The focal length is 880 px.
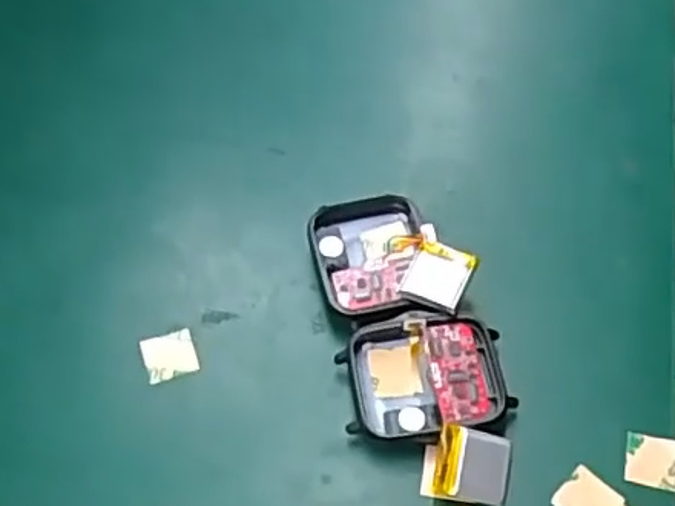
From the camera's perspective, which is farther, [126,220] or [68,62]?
[68,62]

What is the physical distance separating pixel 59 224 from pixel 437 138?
13.7 cm

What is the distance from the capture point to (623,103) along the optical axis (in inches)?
12.68

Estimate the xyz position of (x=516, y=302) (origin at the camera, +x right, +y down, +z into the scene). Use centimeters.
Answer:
(5.7, 1.6, 27.9)

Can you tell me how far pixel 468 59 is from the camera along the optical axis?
339mm

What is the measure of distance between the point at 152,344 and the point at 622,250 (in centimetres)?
15.5

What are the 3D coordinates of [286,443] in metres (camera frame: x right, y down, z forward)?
(-0.015, 0.055, 0.254)

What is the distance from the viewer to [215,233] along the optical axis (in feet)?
0.980

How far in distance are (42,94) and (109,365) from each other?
12.5 centimetres

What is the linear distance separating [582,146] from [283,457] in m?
0.155

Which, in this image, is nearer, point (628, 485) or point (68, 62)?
point (628, 485)

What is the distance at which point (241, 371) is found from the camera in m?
0.267

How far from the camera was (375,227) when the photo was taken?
292 millimetres

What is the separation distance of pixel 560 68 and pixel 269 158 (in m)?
0.118

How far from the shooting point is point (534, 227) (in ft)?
0.969

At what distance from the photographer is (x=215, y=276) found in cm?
28.7

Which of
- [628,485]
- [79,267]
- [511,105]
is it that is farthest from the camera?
[511,105]

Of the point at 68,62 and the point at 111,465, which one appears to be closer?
the point at 111,465

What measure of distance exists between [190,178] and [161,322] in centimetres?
6.3

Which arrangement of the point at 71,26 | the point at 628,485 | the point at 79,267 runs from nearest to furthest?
the point at 628,485, the point at 79,267, the point at 71,26

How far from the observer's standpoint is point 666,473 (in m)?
0.245

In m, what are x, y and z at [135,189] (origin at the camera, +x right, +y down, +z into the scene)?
(-0.072, -0.023, 0.316)

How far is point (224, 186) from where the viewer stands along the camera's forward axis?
0.313 meters
